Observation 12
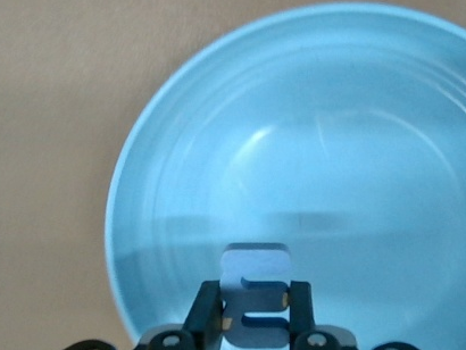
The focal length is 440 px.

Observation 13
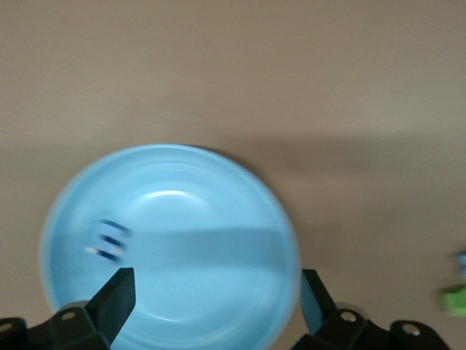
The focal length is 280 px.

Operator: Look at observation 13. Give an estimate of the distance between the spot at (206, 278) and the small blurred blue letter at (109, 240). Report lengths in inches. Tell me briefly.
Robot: Looks like 3.4 in.
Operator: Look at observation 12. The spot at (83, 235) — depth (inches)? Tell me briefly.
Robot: Roughly 8.8 in.
